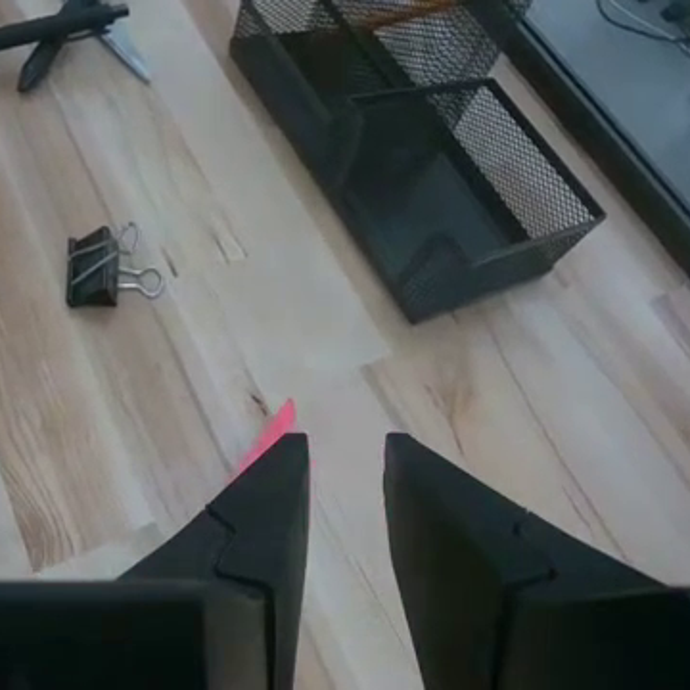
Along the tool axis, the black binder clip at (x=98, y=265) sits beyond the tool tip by 16.1 cm.
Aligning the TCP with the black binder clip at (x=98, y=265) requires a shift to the left.
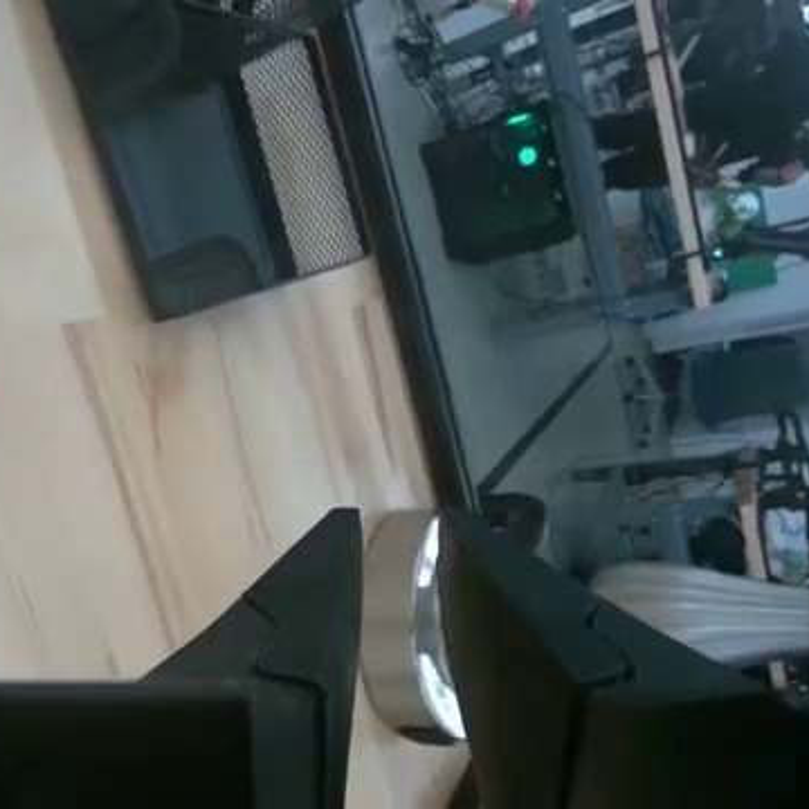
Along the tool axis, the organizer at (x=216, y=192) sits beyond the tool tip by 24.8 cm.
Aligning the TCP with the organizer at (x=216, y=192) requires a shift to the left.
